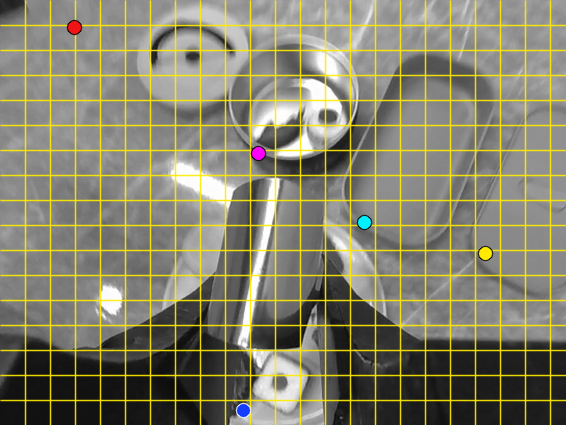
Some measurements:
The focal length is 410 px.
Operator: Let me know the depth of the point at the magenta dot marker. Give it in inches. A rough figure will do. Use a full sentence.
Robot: Looking through the camera, the point at the magenta dot marker is about 15 inches away.
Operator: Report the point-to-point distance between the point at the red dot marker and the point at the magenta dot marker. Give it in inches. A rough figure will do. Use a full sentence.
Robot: The distance separating the point at the red dot marker and the point at the magenta dot marker is roughly 12 inches.
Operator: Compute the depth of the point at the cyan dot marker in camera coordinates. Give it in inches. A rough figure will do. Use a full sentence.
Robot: By my estimate, the point at the cyan dot marker is 15 inches from the camera.
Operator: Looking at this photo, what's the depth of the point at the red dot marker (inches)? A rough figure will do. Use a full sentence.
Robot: Relative to the camera, the point at the red dot marker sits at a depth of 19 inches.
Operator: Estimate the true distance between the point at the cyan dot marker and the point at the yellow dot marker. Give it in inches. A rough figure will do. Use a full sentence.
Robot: The segment joining the point at the cyan dot marker and the point at the yellow dot marker has a length of 5 inches.
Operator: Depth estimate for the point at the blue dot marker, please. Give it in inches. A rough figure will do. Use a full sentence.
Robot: From the viewpoint of this photo, the point at the blue dot marker is 14 inches away.
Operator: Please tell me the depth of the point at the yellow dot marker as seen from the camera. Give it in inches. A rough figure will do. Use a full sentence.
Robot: The point at the yellow dot marker has a depth from the camera of 15 inches.
